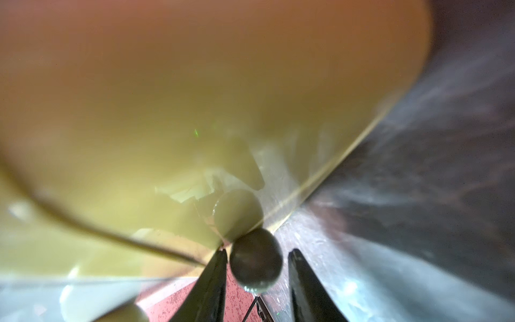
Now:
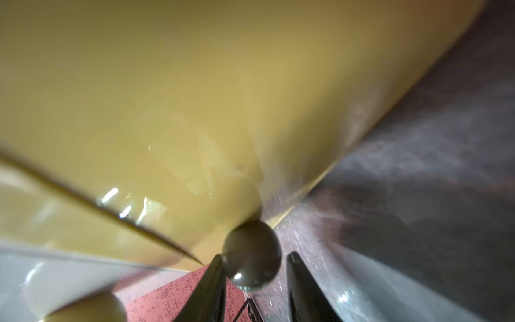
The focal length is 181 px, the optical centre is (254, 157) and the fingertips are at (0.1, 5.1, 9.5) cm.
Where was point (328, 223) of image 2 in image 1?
[325, 224]
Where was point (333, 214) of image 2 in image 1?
[328, 216]
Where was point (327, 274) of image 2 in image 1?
[327, 271]
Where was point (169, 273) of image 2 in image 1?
[183, 281]
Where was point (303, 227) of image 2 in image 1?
[302, 229]
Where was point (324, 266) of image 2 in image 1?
[323, 263]
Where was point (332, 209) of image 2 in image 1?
[327, 212]
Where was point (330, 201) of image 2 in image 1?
[325, 205]
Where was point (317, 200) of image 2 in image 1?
[313, 205]
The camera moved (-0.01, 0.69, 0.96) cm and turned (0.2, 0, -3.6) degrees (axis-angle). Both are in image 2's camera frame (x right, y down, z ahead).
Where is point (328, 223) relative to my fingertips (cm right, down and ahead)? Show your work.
Match in image 1: (325, 224)
Lens distortion: small
Without the rotation = (325, 224) rotated by (-0.2, 0, 3.6) degrees = (321, 229)
Disparity in x = 321 - 328 = -7 px, too small to triangulate
Estimated depth ≈ 8.6 cm
Right of the camera ≈ 3.5 cm
Down from the camera ≈ 2.9 cm
From the fingertips = (right, down, depth) - fingertips = (3.5, 2.9, 8.6) - (0.1, 5.1, 9.5) = (3.4, -2.2, -0.9) cm
Would closing now pinch that exact spot? no
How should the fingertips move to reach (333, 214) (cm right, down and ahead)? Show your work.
Match in image 1: (328, 216)
Lens distortion: small
Without the rotation = (328, 216) rotated by (-0.2, 0, 3.6) degrees = (324, 221)
Disparity in x = 324 - 333 = -9 px, too small to triangulate
Estimated depth ≈ 8.0 cm
Right of the camera = (x - centre x) · depth / focal length = (333 - 254) · 8.0 / 181 = 3.5 cm
Down from the camera = (y - centre y) · depth / focal length = (214 - 157) · 8.0 / 181 = 2.5 cm
From the fingertips = (right, down, depth) - fingertips = (3.5, 2.5, 8.0) - (0.1, 5.1, 9.5) = (3.4, -2.6, -1.5) cm
Would closing now pinch that exact spot? no
